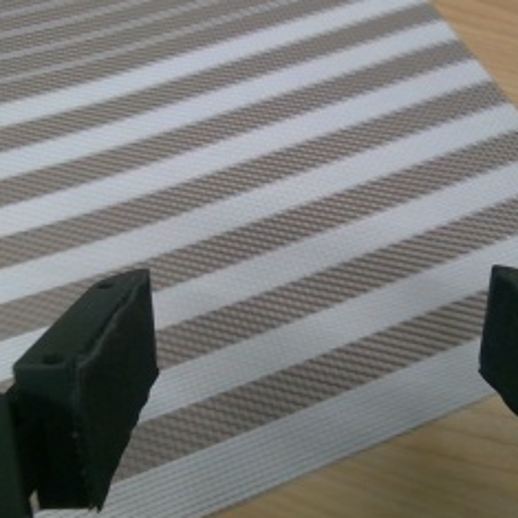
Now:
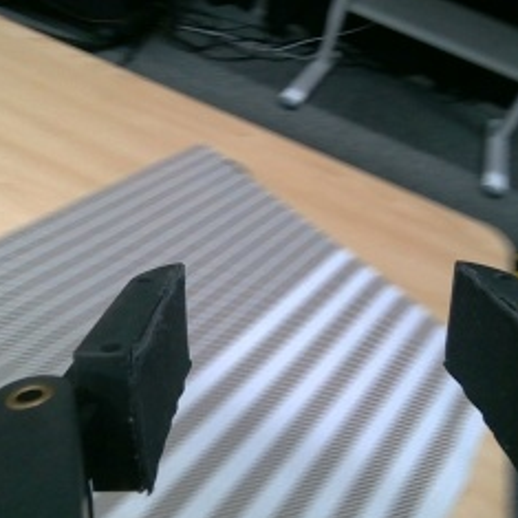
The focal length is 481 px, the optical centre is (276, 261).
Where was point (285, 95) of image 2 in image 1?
out of view
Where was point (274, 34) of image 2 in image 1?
out of view
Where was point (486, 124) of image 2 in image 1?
out of view
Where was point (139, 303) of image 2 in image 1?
on the gripper
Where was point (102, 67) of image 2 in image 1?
out of view
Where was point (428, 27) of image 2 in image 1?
out of view
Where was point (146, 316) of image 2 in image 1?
on the gripper
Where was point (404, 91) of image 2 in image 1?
out of view
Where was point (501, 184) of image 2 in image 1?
out of view
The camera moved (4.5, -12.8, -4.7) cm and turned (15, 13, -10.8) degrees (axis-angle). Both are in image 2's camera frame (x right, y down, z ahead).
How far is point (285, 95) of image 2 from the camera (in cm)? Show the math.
Match in image 1: out of view, so can't triangulate
Depth by eye: about 163.1 cm
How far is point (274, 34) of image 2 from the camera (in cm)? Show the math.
Match in image 1: out of view, so can't triangulate
Depth by eye: about 196.6 cm
